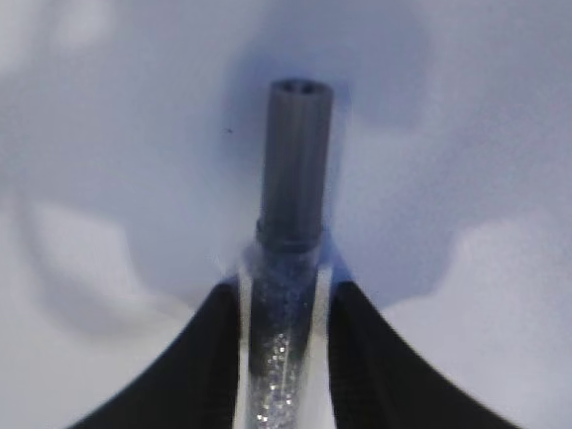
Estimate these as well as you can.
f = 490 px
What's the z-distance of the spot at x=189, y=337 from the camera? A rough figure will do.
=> 9 cm
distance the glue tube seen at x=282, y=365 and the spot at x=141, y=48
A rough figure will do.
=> 8 cm
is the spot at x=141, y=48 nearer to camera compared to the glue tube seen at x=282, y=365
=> Yep
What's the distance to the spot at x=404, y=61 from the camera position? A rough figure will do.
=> 9 cm
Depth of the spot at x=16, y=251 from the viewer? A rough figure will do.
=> 12 cm
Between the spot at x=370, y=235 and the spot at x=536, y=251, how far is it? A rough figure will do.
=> 4 cm
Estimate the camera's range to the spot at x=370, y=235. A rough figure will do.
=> 11 cm
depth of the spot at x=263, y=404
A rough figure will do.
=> 13 cm
